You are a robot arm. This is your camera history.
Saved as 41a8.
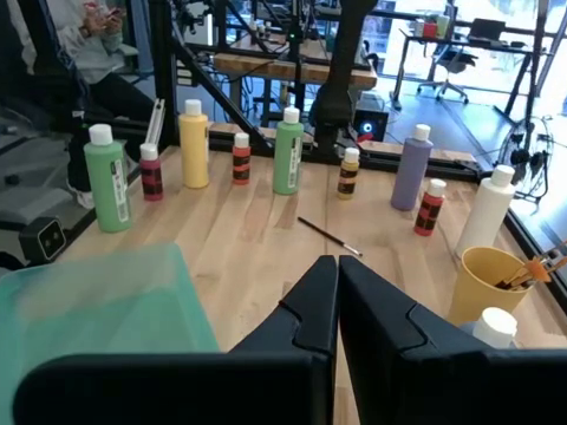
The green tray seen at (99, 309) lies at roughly 479mm from the camera.
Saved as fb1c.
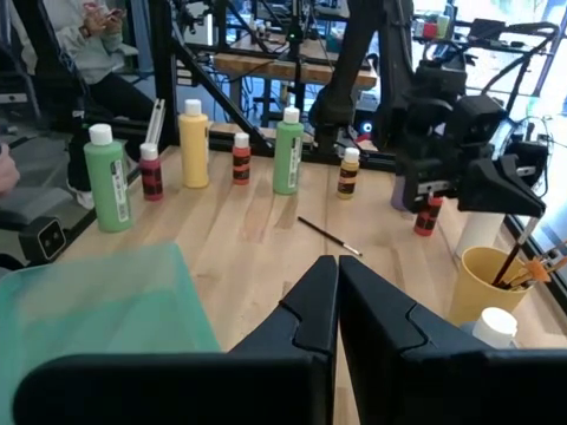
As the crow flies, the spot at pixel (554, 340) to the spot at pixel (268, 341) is 567mm.
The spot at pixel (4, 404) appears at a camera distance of 353mm.
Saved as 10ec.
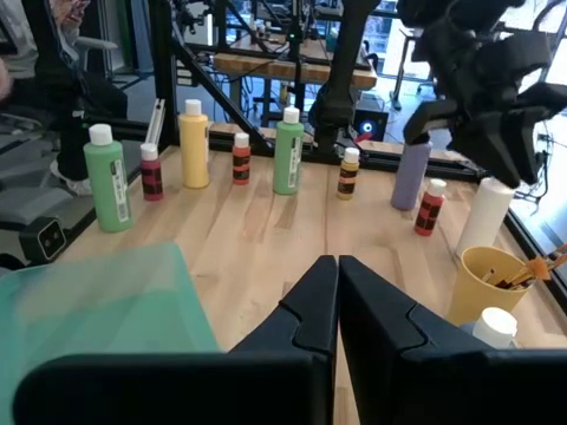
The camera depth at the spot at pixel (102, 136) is 550mm.
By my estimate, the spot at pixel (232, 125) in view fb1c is 1017mm from the camera.
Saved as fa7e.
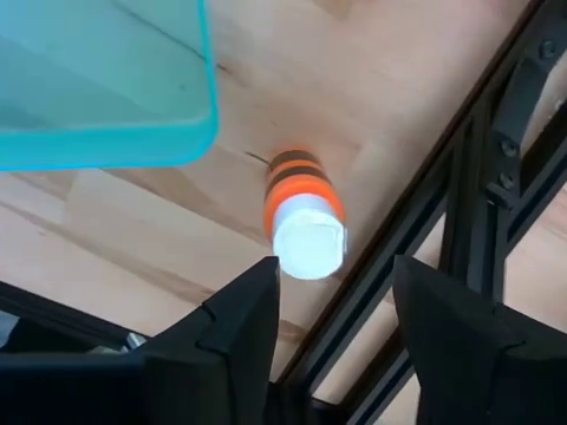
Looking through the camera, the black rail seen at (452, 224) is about 176mm away.
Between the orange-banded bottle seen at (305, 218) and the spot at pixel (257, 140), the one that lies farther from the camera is the spot at pixel (257, 140).
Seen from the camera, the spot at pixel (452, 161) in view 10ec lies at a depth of 891mm.
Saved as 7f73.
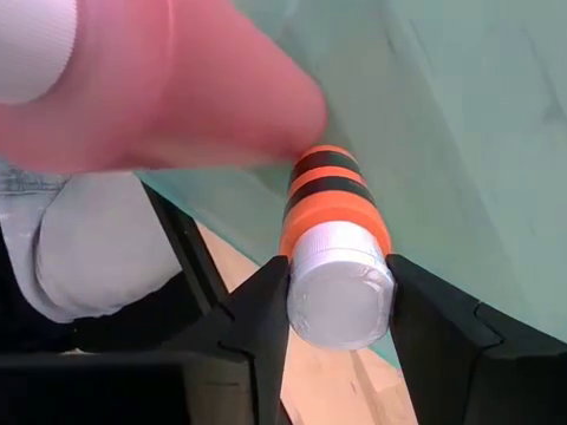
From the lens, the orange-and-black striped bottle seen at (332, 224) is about 101mm away.
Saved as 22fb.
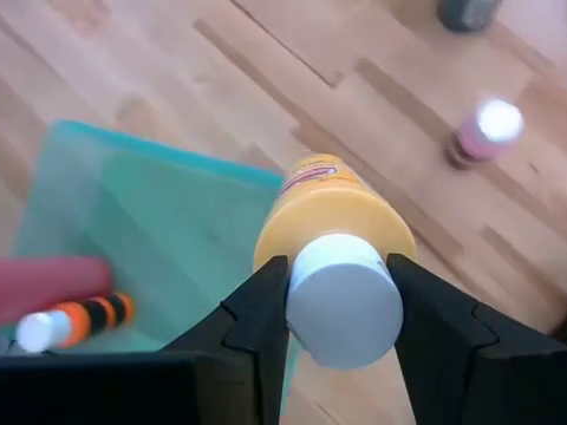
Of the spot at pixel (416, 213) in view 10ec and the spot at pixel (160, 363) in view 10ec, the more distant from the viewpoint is the spot at pixel (416, 213) in view 10ec.
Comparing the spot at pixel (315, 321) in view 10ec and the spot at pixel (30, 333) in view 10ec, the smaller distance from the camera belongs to the spot at pixel (315, 321) in view 10ec.
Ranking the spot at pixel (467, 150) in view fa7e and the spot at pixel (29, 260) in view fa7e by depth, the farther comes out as the spot at pixel (29, 260) in view fa7e.
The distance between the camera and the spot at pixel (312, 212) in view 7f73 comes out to 107mm.
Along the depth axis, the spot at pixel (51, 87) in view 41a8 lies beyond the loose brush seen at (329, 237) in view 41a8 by 218mm.
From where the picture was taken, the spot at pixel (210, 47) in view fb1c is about 1909mm away.
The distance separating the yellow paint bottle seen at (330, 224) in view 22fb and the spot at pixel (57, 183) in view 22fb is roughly 389mm.
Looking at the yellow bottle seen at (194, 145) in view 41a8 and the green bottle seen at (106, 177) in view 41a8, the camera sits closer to the green bottle.
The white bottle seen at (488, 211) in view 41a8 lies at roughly 554mm from the camera.
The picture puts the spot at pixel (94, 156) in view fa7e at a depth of 219mm.
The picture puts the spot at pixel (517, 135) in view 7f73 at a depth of 166mm.
